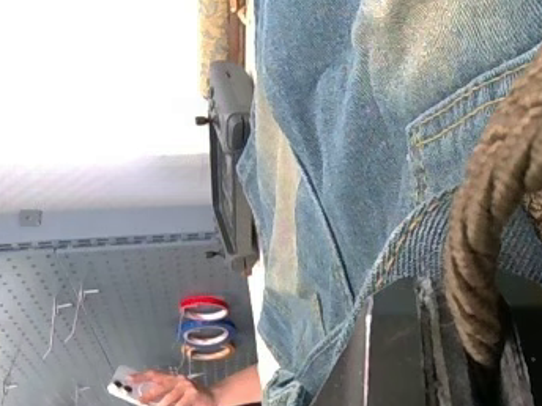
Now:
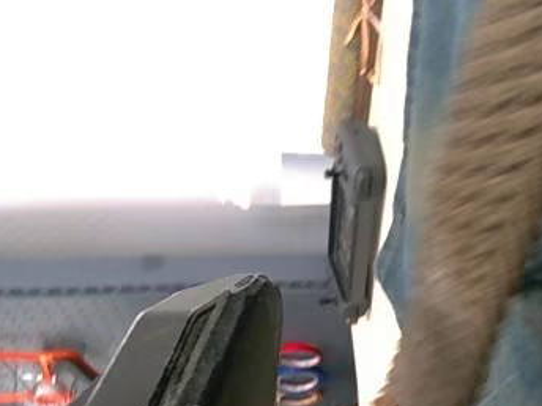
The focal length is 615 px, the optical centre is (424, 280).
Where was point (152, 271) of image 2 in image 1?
[30, 227]
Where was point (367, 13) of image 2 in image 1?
out of view
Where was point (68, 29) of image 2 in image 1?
out of view
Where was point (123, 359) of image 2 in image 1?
on the gripper
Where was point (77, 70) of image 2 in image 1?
out of view
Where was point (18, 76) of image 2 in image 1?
out of view
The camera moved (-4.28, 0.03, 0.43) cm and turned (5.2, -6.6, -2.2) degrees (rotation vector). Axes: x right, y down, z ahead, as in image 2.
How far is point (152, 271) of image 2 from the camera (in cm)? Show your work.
Same point in image 1: (30, 227)
Lens distortion: too large to triangulate
Estimated depth ≈ 92.8 cm
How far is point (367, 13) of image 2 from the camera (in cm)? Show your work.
Same point in image 1: out of view, so can't triangulate
Estimated depth ≈ 56.9 cm
